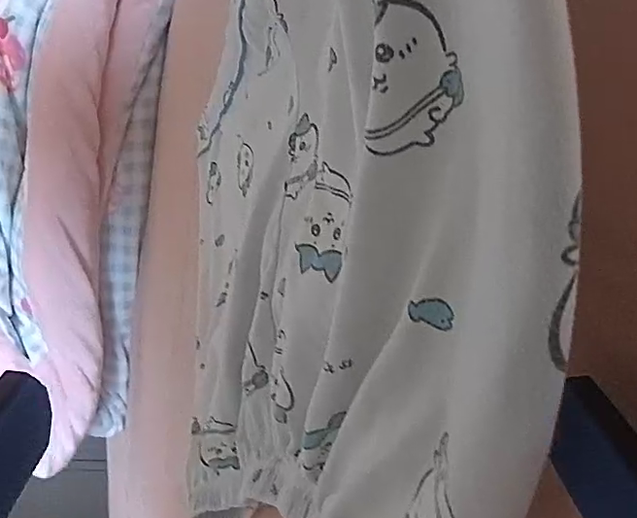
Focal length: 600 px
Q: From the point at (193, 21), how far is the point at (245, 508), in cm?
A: 49.4 cm
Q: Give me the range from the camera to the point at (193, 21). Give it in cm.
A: 59.4 cm
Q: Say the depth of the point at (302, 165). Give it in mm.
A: 242 mm
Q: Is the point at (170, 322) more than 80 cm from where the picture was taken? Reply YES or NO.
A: NO
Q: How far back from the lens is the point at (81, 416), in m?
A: 0.823 m
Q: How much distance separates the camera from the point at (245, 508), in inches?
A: 12.2 in
